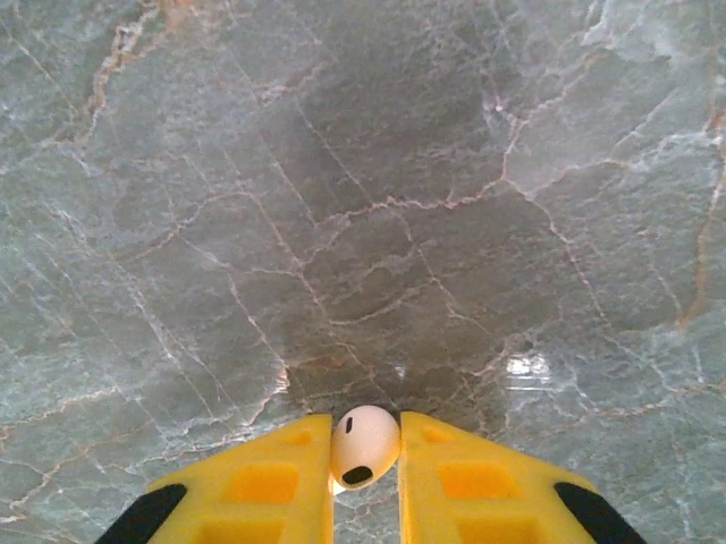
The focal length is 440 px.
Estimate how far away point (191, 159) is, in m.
0.079
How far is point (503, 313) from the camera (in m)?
0.083
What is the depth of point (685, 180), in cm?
7.1
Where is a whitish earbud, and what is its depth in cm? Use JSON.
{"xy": [364, 444], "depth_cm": 8.4}
